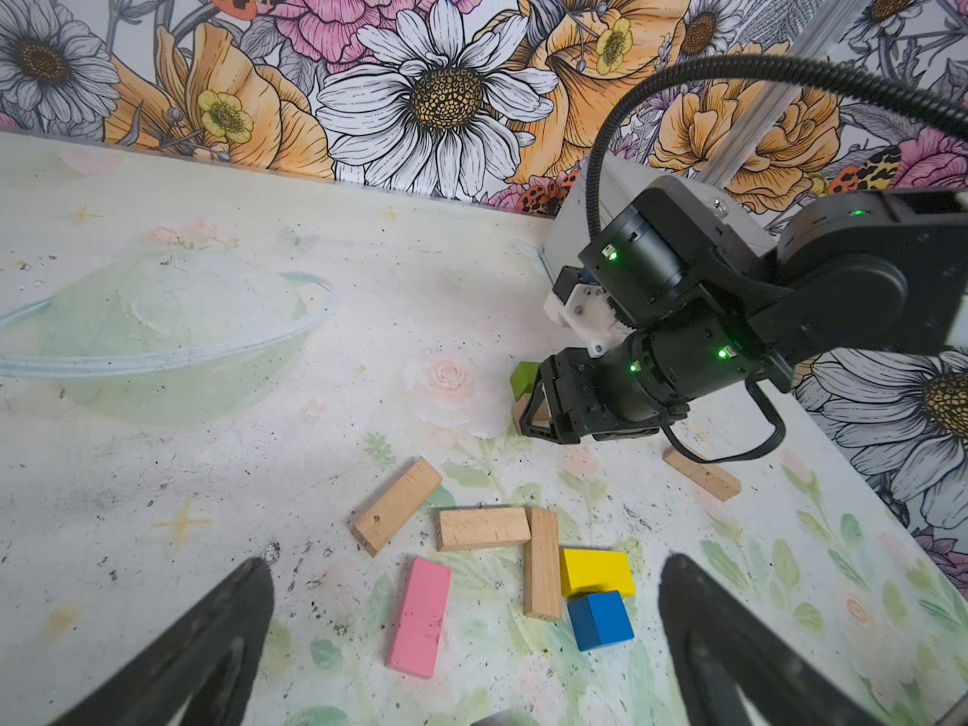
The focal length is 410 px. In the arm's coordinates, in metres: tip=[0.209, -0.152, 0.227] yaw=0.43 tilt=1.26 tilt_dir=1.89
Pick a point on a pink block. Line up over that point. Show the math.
Pink block: at (412, 656)
Where the gripper would land: (345, 705)
Error right in the image ≈ 0.035 m
Error up in the image ≈ 0.021 m
Image right, in the arm's axes = (cos(yaw), sin(yaw)) = (cos(0.43), sin(0.43)) = (0.909, 0.417)
Image up, in the arm's axes = (-sin(yaw), cos(yaw)) = (-0.417, 0.909)
Move = error right × image right + error up × image up = 0.035 × (0.909, 0.417) + 0.021 × (-0.417, 0.909) = (0.023, 0.034) m
New position = tip + move = (0.209, -0.152) + (0.023, 0.034) = (0.232, -0.118) m
Length of the move = √(0.023² + 0.034²) = 0.041 m
Already lined up (within 0.02 m)? 0.041 ≥ 0.02, so no
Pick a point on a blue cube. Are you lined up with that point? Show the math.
Blue cube: at (602, 626)
Where the gripper would land: (345, 705)
Error right in the image ≈ 0.165 m
Error up in the image ≈ 0.042 m
Image right, in the arm's axes = (cos(yaw), sin(yaw)) = (cos(0.43), sin(0.43)) = (0.909, 0.417)
Image up, in the arm's axes = (-sin(yaw), cos(yaw)) = (-0.417, 0.909)
Move = error right × image right + error up × image up = 0.165 × (0.909, 0.417) + 0.042 × (-0.417, 0.909) = (0.132, 0.107) m
New position = tip + move = (0.209, -0.152) + (0.132, 0.107) = (0.341, -0.045) m
Length of the move = √(0.132² + 0.107²) = 0.170 m
Lined up (within 0.02 m)? 0.170 ≥ 0.02, so no
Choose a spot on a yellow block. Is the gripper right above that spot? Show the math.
Yellow block: at (594, 570)
Where the gripper would land: (345, 705)
Error right in the image ≈ 0.178 m
Error up in the image ≈ 0.081 m
Image right, in the arm's axes = (cos(yaw), sin(yaw)) = (cos(0.43), sin(0.43)) = (0.909, 0.417)
Image up, in the arm's axes = (-sin(yaw), cos(yaw)) = (-0.417, 0.909)
Move = error right × image right + error up × image up = 0.178 × (0.909, 0.417) + 0.081 × (-0.417, 0.909) = (0.128, 0.148) m
New position = tip + move = (0.209, -0.152) + (0.128, 0.148) = (0.337, -0.004) m
Length of the move = √(0.128² + 0.148²) = 0.196 m
Lined up (within 0.02 m)? 0.196 ≥ 0.02, so no
